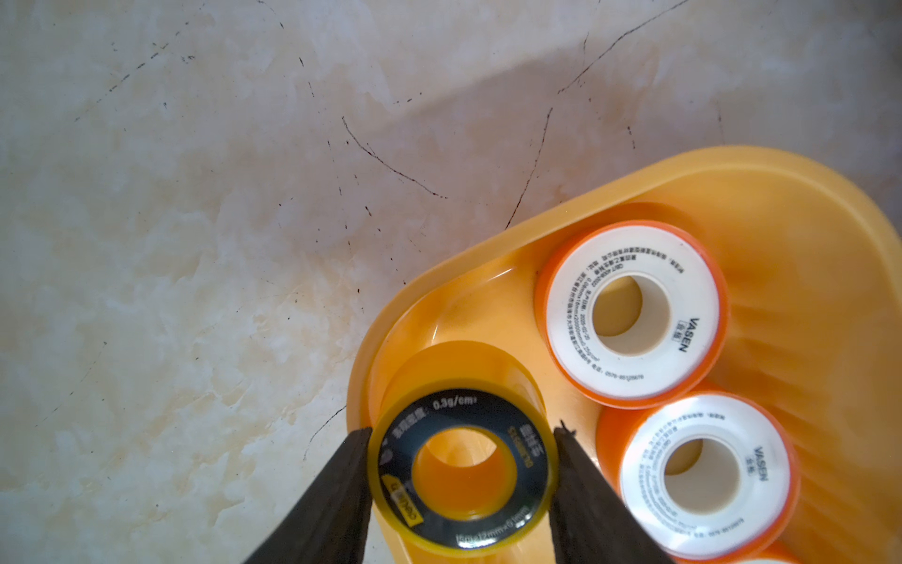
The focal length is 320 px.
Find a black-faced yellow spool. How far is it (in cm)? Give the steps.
Location: (439, 412)
Edge pixels: (368, 476), (547, 424)
Span in pixels = √((547 - 368)² + (476 - 424)²) = 186 px
Real span ≈ 4.8 cm
Depth = focal length × real span / span in pixels = 320 × 4.8 / 186 = 8.3 cm
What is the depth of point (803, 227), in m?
0.103
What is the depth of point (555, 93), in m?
0.139
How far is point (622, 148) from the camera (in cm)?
13.9
